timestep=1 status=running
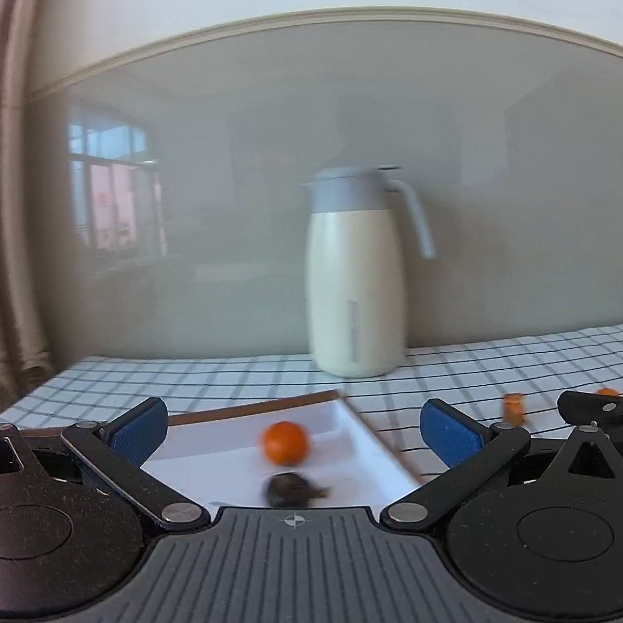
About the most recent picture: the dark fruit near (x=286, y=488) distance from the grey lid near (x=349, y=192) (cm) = 34.7
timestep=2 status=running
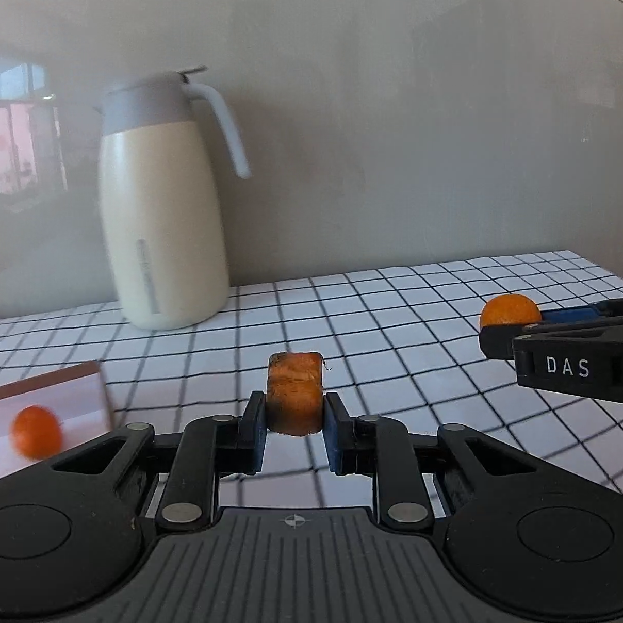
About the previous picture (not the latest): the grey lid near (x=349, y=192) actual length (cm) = 9.6
